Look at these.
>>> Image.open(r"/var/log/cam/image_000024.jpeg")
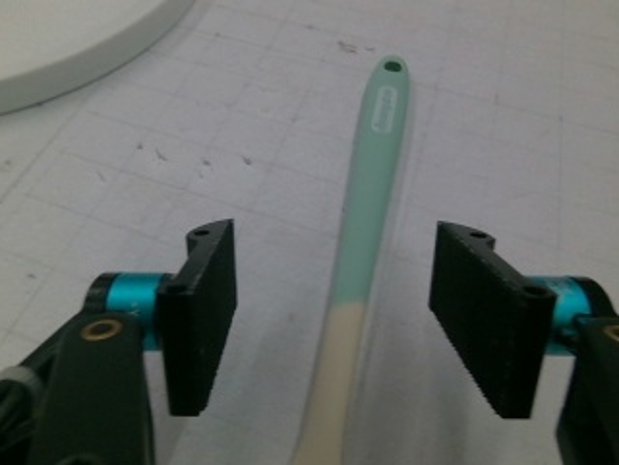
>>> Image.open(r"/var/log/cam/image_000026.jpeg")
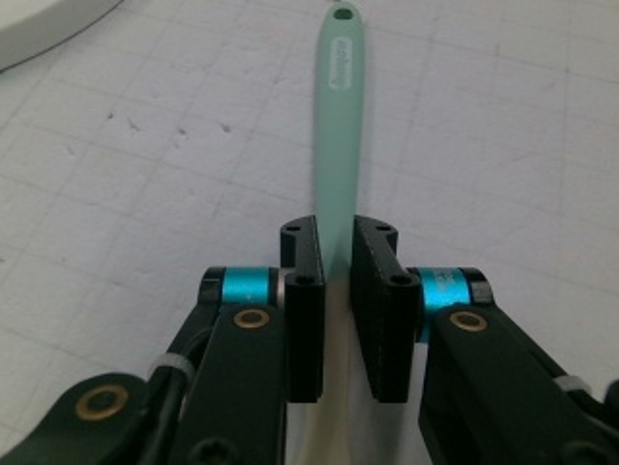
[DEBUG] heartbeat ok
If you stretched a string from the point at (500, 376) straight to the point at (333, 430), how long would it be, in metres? 0.039 m
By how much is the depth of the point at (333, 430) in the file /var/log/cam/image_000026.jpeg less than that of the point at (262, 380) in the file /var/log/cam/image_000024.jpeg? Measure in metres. 0.026 m
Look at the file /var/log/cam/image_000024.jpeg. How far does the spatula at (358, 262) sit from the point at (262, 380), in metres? 0.044 m
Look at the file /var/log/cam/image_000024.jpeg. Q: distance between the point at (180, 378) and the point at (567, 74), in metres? 0.190 m
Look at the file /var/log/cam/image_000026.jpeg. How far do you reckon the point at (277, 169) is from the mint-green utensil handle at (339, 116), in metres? 0.026 m
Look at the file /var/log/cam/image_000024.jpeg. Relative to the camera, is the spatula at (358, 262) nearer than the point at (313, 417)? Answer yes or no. No
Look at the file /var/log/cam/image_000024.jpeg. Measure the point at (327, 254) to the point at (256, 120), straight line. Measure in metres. 0.060 m
